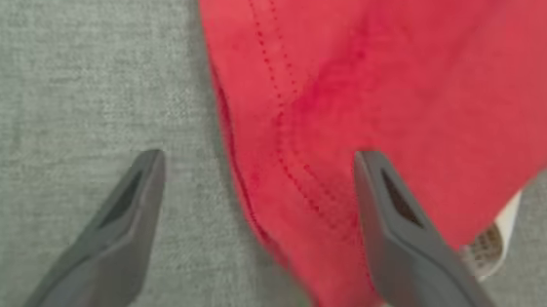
**Give an estimate of the distance between the surface at (7,258) and the surface at (420,48). I need it in inches.**
4.5 inches

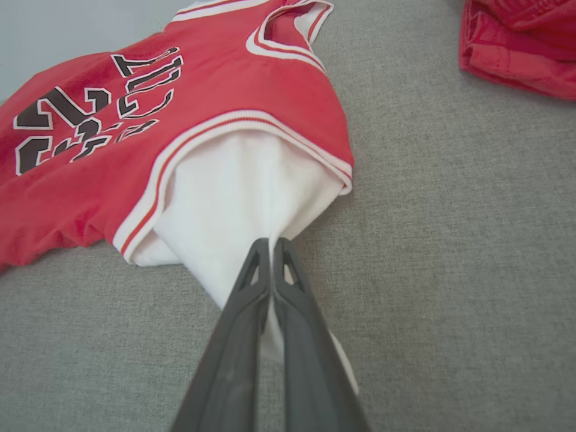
**Give an estimate of the distance between the surface at (347,207) and the surface at (149,14). I need it in inches.**
20.6 inches

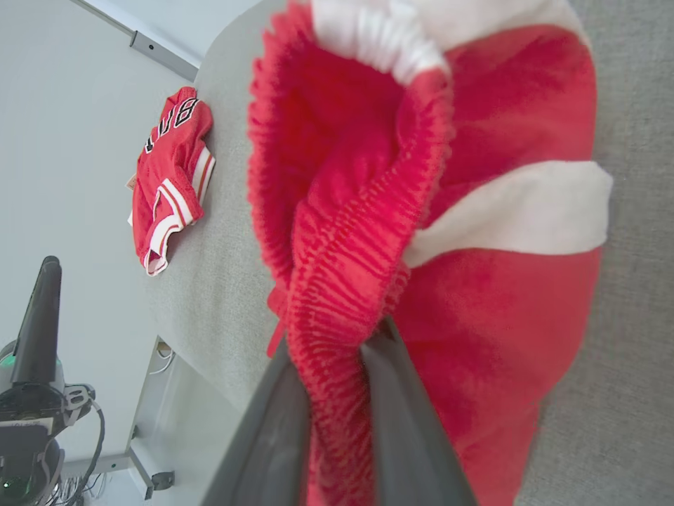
**Give an estimate of the distance between the surface at (45,341) and the surface at (126,141). I need it in inches.**
29.2 inches

